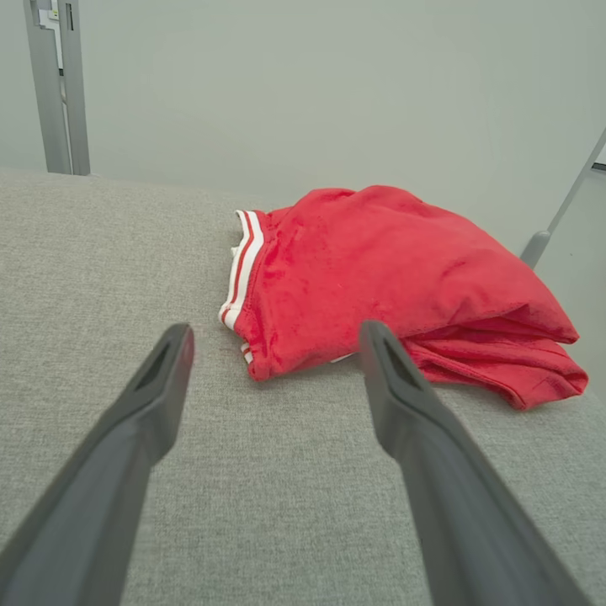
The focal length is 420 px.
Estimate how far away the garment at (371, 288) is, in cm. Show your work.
Real size ≈ 21.3 cm
Edges: (231, 273), (561, 309)
Size in the image = √((561 - 231)² + (309 - 273)²) = 332 px
Distance = focal length × real size / size in the image = 420 × 21.3 / 332 = 26.9 cm
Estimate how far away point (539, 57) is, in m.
0.695
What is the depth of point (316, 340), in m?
0.229
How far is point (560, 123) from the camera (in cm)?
76.6
